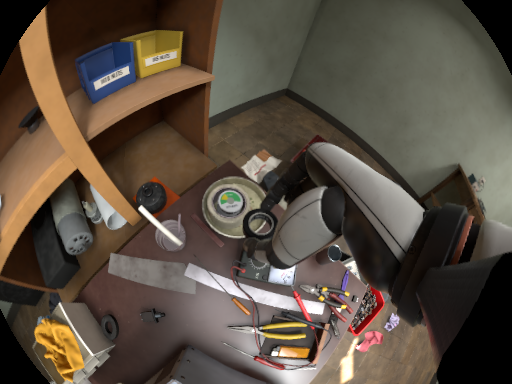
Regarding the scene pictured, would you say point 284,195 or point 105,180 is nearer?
point 284,195

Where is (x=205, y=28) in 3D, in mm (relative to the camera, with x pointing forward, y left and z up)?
(292, 137, 444)

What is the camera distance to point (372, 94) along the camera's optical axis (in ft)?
3.858

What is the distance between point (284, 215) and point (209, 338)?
28.5 cm

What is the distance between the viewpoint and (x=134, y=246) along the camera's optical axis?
0.268 meters

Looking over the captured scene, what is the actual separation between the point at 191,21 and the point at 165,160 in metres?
0.555

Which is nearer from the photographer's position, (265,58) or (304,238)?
(304,238)

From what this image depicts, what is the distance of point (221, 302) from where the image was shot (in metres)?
0.260

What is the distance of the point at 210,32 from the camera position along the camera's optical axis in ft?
0.973

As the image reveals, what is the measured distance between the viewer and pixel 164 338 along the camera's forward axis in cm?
19.3

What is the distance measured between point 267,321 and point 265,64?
61.51 inches

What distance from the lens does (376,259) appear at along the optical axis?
62 millimetres

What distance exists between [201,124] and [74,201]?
586mm

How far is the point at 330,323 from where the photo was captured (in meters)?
0.263

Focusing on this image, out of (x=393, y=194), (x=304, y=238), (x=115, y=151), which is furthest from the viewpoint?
(x=115, y=151)

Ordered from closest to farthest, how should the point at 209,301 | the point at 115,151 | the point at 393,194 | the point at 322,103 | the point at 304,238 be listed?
the point at 393,194 < the point at 304,238 < the point at 209,301 < the point at 115,151 < the point at 322,103

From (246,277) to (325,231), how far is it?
8.79 inches

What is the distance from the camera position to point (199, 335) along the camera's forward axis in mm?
216

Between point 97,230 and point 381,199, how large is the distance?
76.7 cm

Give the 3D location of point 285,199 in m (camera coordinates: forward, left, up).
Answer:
(0.221, -0.039, -0.010)

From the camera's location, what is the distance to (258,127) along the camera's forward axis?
132.9 centimetres

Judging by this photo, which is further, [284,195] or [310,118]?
[310,118]

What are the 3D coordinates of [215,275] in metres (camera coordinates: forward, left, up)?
(0.281, 0.075, -0.154)
